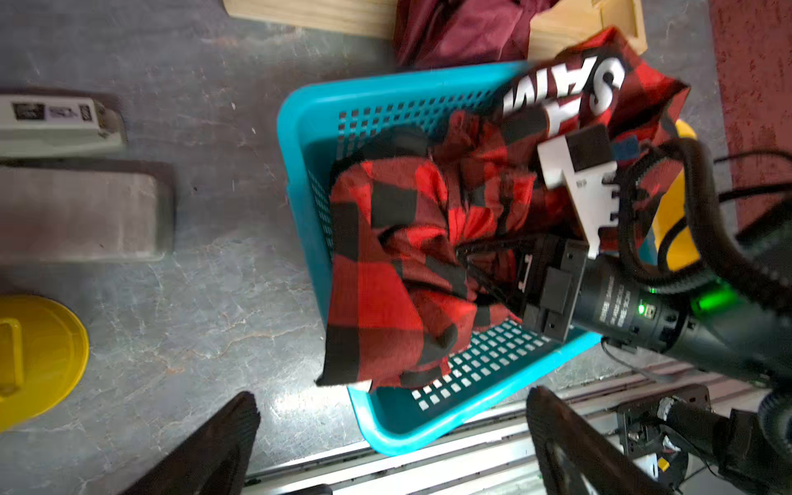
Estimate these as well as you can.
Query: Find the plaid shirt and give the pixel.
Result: (386, 274)
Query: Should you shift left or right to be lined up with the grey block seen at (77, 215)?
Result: Left
